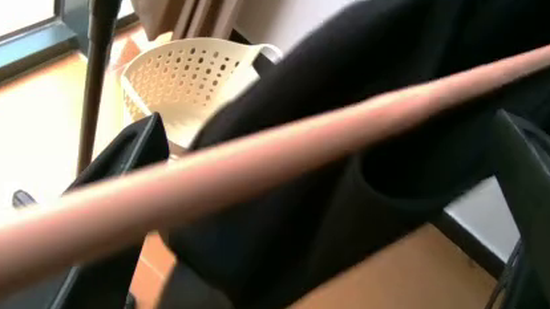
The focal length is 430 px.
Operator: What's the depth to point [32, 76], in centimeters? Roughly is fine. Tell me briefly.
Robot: Measured from the camera, point [32, 76] is 130cm away.
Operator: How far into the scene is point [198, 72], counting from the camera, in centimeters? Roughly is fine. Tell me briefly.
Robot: In camera coordinates, point [198, 72] has a depth of 127cm.
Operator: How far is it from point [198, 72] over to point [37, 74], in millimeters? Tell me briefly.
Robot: The distance of point [198, 72] from point [37, 74] is about 489mm.
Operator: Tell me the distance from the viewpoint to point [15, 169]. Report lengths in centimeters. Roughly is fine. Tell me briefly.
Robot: Looking through the camera, point [15, 169] is about 114cm away.
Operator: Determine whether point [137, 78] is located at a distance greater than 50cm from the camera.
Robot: Yes.
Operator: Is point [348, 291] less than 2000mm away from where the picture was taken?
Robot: Yes.
